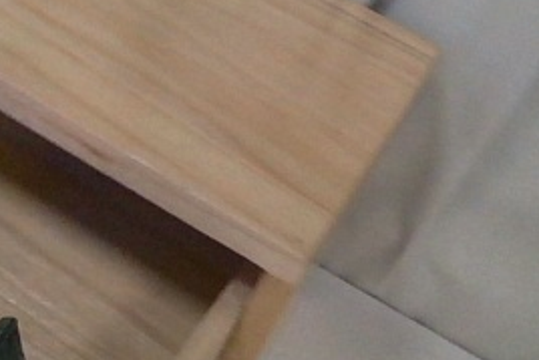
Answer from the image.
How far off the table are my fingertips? Approximately 29.2 centimetres
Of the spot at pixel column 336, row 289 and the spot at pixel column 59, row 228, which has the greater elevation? The spot at pixel column 59, row 228
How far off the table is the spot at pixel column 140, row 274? Approximately 13.0 centimetres
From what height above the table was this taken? Approximately 35.6 centimetres
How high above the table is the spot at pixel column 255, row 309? Approximately 18.4 centimetres
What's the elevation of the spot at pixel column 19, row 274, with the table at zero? Approximately 12.9 centimetres
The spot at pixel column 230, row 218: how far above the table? Approximately 21.0 centimetres
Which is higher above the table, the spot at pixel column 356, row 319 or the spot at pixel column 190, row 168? The spot at pixel column 190, row 168
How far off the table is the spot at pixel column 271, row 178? Approximately 21.1 centimetres
